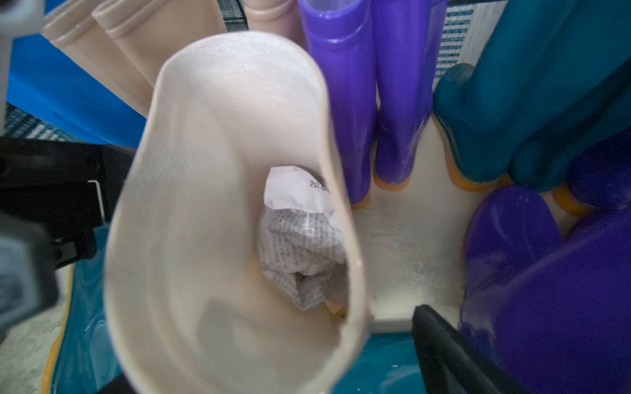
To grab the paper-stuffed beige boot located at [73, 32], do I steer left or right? Left.
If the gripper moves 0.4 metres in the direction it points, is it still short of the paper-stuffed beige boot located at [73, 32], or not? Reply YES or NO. NO.
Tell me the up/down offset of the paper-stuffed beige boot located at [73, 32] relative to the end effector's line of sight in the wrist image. 0.128 metres up.
